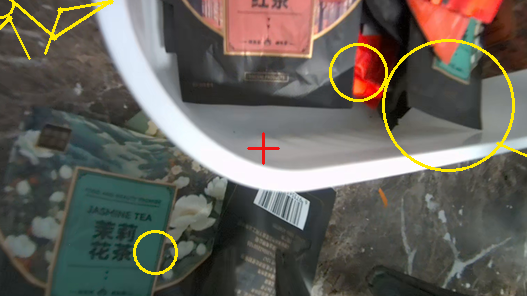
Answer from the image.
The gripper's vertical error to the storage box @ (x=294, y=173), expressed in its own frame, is 5.0 centimeters up.
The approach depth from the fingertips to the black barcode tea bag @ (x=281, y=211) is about 3.4 centimeters.
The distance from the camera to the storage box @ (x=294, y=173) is 6.3 centimeters.
